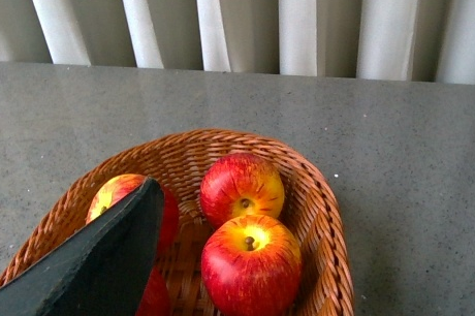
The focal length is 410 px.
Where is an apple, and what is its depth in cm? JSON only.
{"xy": [251, 256], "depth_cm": 27.2}
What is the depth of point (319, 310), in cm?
28.2
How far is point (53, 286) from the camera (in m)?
0.064
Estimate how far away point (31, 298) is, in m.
0.062
